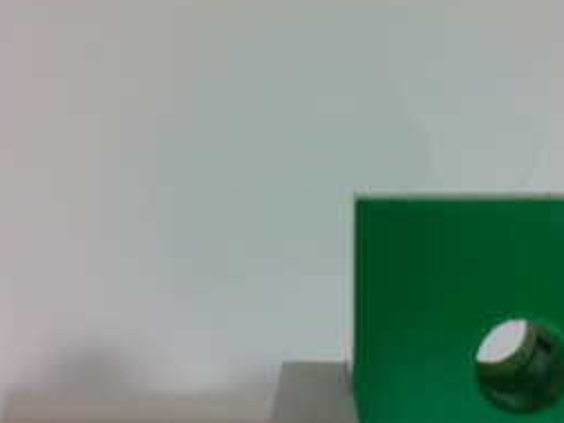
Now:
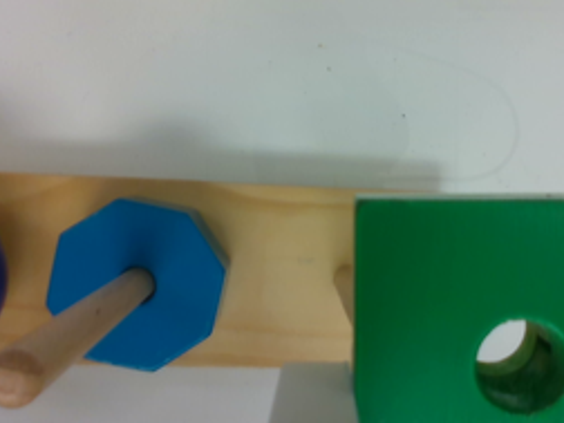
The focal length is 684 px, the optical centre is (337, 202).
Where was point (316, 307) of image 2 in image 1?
out of view
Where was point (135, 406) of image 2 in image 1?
out of view
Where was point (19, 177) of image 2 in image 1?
out of view
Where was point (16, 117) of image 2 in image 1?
[135, 372]
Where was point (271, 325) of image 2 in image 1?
out of view
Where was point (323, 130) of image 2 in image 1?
hidden
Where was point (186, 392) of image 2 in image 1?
out of view
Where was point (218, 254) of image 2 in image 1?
out of view
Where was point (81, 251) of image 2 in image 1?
out of view
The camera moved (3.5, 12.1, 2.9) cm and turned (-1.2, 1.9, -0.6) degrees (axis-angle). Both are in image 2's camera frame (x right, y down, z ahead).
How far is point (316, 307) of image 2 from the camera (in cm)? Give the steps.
Match in image 1: out of view, so can't triangulate
Depth ≈ 32.3 cm
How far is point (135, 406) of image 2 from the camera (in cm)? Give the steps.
Match in image 1: out of view, so can't triangulate
Depth ≈ 33.7 cm
